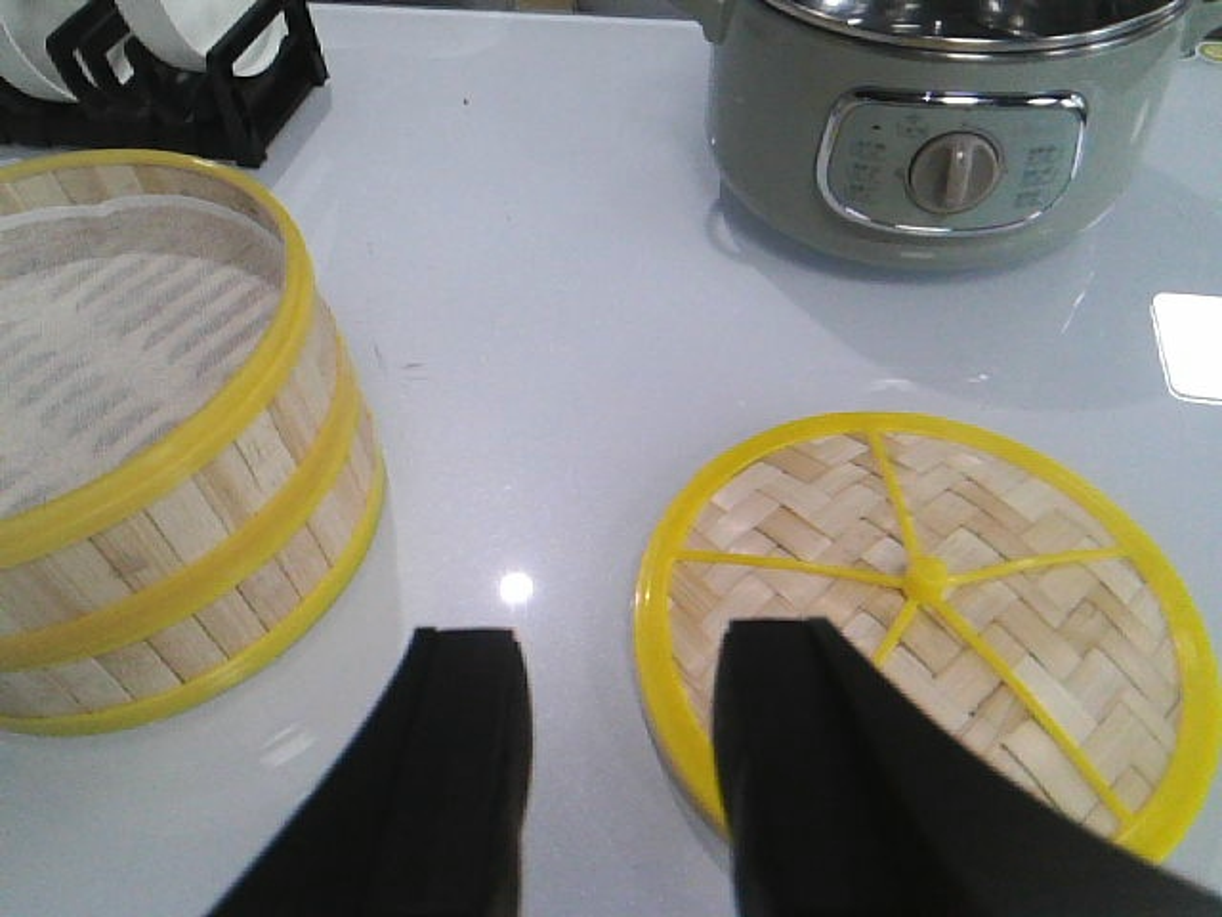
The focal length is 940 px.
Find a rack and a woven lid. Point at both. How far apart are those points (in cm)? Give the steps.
Rack: pixel (214, 113), depth ≈ 62.6 cm
Woven lid: pixel (990, 581), depth ≈ 36.1 cm
Gap in the image plane ≈ 48.5 cm
Depth gap = 62.6 − 36.1 = 26.5 cm
Straight-line distance = √(gap in the image plane² + depth gap²) = √(48.5² + 26.5²) = 55.3 cm
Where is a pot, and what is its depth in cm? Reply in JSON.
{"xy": [898, 132], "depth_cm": 44.1}
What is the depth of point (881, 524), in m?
0.383
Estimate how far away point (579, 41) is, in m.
0.725
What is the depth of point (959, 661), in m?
0.340
